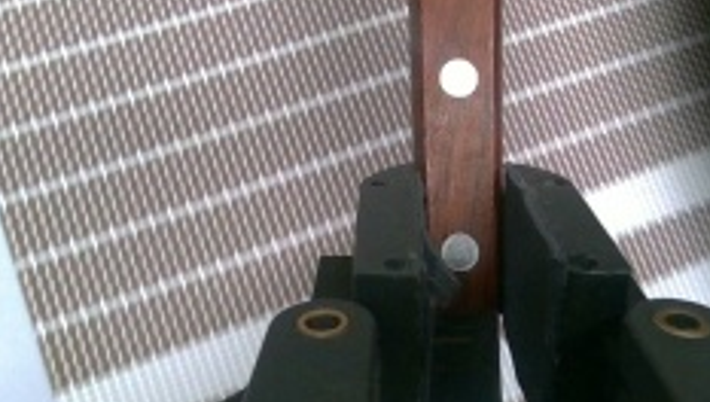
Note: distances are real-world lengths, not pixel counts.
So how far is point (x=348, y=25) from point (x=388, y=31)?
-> 0.9 centimetres.
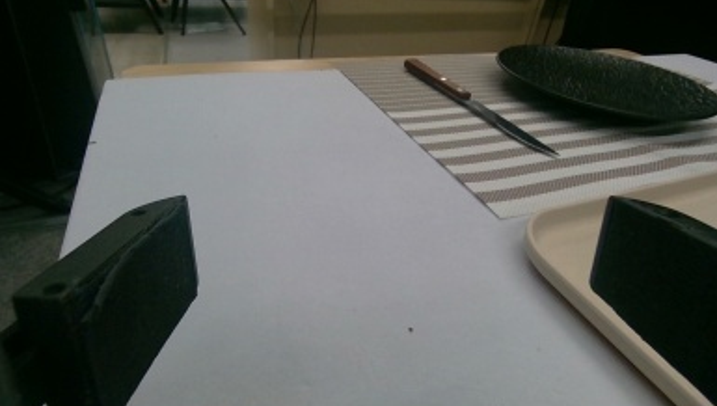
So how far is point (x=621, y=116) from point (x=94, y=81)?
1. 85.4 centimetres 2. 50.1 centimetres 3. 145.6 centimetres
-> 3.
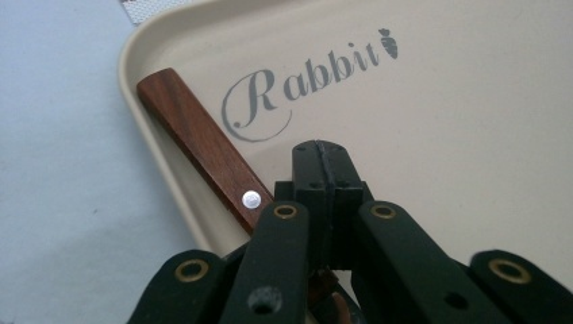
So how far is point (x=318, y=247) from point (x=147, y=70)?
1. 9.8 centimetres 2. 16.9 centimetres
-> 1.
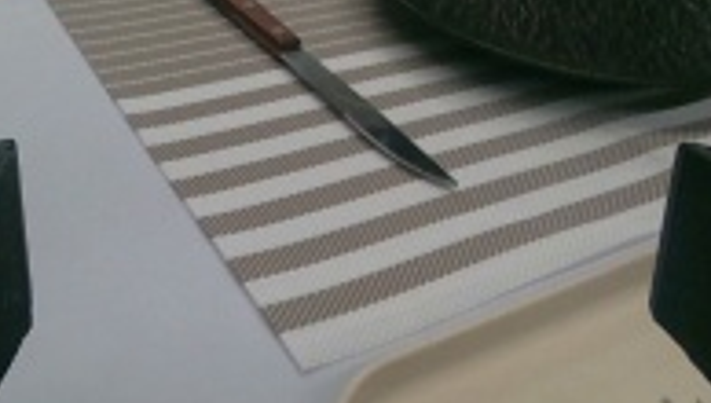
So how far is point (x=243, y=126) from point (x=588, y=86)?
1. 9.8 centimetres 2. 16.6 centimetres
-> 2.
